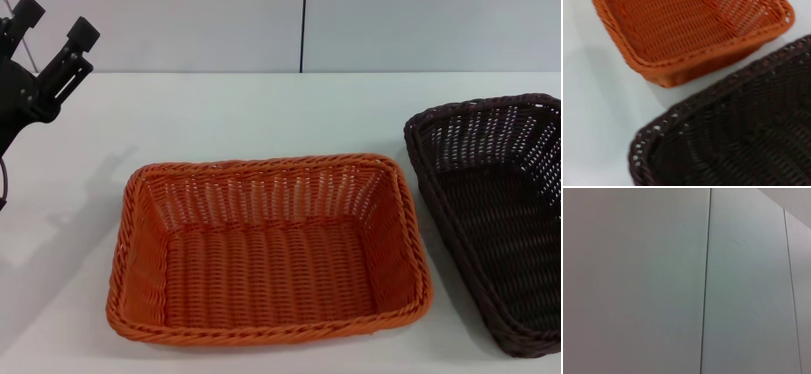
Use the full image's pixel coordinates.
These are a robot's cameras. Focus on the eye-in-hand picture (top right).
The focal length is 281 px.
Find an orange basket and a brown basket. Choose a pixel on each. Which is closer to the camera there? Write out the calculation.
Orange basket: pixel (685, 13), depth ≈ 42.6 cm
Brown basket: pixel (736, 134), depth ≈ 30.7 cm
Compare the depths: 30.7 < 42.6
Answer: brown basket
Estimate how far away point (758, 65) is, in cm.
27.8
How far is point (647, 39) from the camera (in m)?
0.40
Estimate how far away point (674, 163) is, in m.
0.27
